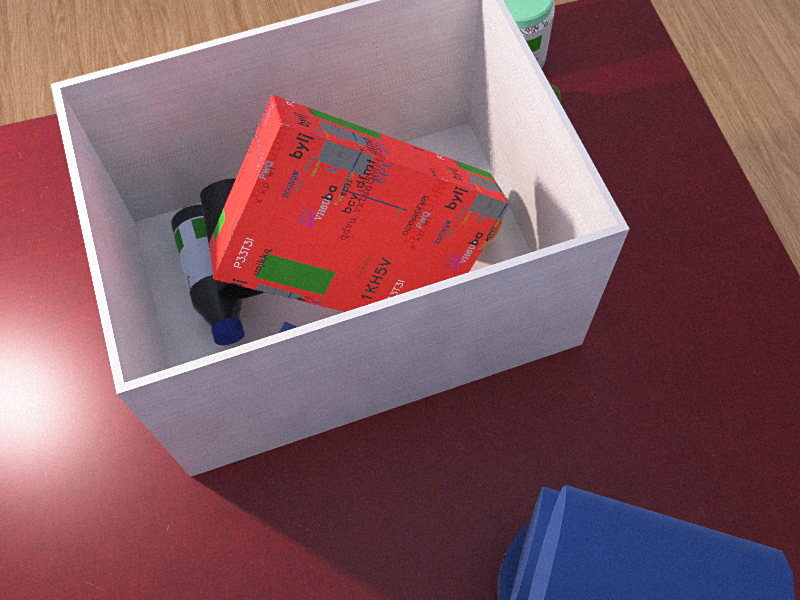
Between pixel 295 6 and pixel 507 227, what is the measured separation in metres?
1.18

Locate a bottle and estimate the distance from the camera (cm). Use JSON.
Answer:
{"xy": [201, 277], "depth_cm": 84.4}

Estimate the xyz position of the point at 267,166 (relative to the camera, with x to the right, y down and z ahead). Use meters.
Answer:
(-0.106, -0.107, 0.690)

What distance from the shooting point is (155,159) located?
2.820 ft

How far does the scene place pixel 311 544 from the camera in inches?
30.68

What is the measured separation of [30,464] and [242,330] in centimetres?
23.5

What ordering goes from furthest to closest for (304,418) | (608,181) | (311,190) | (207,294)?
(608,181) → (207,294) → (304,418) → (311,190)

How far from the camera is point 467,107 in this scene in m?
0.96

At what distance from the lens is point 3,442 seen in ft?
2.72

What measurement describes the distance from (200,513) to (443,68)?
0.50 meters

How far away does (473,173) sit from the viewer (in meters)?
0.79

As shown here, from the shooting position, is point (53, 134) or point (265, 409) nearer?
point (265, 409)

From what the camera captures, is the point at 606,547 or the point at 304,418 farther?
the point at 304,418

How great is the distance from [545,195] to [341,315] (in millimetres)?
271

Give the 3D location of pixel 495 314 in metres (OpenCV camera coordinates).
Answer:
(0.080, 0.012, 0.721)

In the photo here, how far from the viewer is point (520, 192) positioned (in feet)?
2.89

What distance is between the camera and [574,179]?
2.380ft

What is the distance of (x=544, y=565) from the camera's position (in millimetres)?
473
